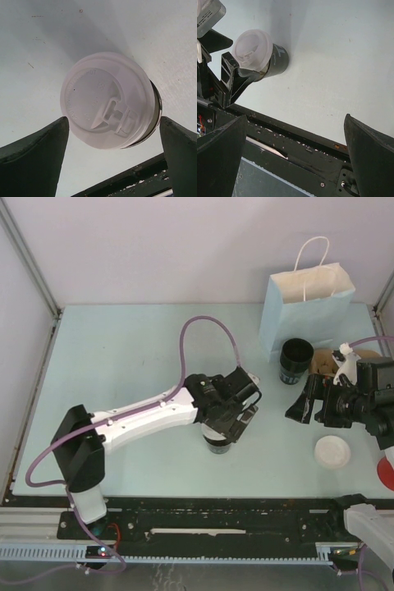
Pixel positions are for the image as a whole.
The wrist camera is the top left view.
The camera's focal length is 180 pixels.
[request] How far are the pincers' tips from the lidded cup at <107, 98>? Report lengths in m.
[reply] Straight-line range from the fingertips to the lidded cup at <107, 98>: 0.019 meters.
